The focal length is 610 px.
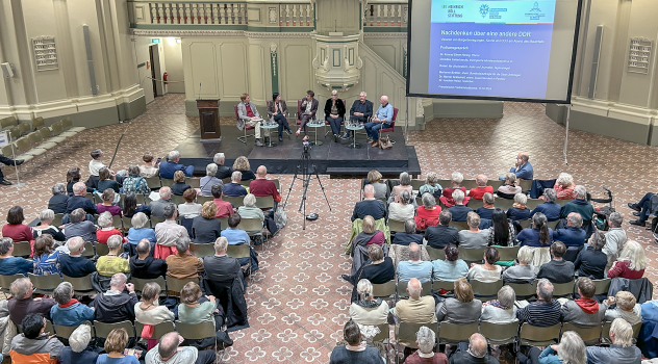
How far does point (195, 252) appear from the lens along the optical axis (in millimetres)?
7770

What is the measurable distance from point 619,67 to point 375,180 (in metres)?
8.77

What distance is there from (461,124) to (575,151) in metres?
3.36

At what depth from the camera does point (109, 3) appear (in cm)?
1616

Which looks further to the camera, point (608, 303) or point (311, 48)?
point (311, 48)

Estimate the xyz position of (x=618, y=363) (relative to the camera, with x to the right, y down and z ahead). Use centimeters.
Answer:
(253, 159, 535)

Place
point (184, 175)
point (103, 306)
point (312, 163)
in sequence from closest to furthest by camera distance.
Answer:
1. point (103, 306)
2. point (184, 175)
3. point (312, 163)

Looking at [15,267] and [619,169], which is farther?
[619,169]

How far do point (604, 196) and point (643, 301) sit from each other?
4758 mm

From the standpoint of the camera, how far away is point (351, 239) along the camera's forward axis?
873 centimetres

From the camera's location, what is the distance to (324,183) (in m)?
12.1

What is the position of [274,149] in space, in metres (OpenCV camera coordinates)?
(-1.19, -0.71, 13.34)

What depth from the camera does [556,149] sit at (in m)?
14.1

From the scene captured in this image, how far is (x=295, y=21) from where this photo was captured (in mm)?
15727

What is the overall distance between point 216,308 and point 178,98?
14.1 meters

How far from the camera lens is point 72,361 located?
17.9ft

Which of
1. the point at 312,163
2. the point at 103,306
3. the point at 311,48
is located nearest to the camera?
the point at 103,306

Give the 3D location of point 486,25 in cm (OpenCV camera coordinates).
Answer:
(323, -321, 1255)

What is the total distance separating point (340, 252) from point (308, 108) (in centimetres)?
500

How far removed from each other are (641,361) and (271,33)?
41.1 feet

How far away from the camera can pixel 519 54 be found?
12.6 meters

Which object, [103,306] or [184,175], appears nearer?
[103,306]

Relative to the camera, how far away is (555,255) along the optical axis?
679 cm
